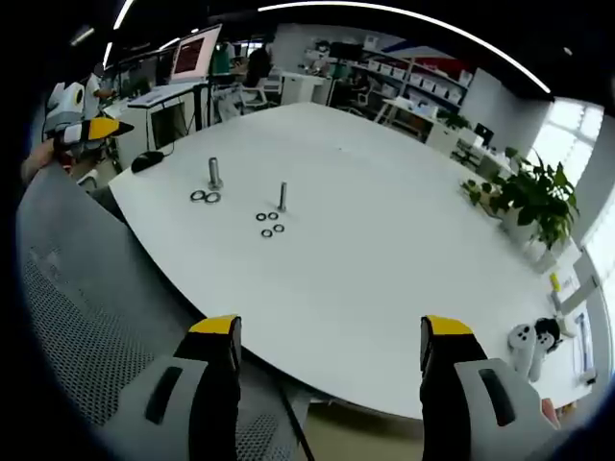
Does the camera see point column 249, row 204 at a greater distance than point column 456, row 230? Reply YES or NO.
NO
Give the depth of point column 186, row 372 relative to the camera.
0.051 meters
How far into the scene is point column 423, row 250, counting from the camera?
0.380 meters
depth of point column 476, row 230
0.487 meters
